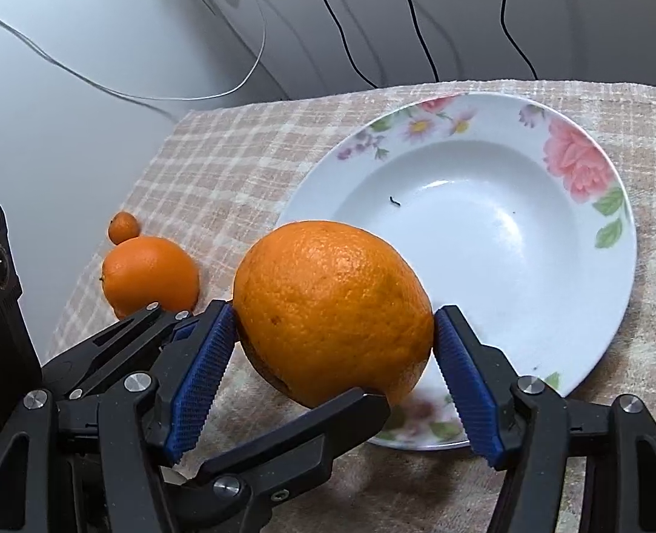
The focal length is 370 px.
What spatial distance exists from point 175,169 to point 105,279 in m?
0.218

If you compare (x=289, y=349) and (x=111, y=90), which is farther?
(x=111, y=90)

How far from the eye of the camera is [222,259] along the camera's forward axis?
0.916ft

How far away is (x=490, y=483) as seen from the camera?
0.407 feet

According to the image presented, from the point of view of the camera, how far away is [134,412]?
0.068 metres

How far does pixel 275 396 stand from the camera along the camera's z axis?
199 mm

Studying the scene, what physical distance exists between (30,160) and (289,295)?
0.457 m

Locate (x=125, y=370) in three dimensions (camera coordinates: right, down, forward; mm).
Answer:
(-82, 45, 133)

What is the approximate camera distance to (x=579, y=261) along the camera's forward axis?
0.127 m

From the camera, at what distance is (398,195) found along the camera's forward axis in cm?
20.8

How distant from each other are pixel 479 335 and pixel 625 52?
1.220 ft

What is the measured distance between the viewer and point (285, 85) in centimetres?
59.9

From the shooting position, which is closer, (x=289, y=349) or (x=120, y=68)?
(x=289, y=349)

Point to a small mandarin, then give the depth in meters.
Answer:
(123,226), 0.367 meters

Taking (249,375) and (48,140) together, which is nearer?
(249,375)

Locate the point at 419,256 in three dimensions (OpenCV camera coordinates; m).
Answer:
(0.047, -0.005, 0.187)

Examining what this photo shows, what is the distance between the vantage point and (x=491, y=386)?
0.078 meters

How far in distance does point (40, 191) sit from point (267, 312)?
1.467ft
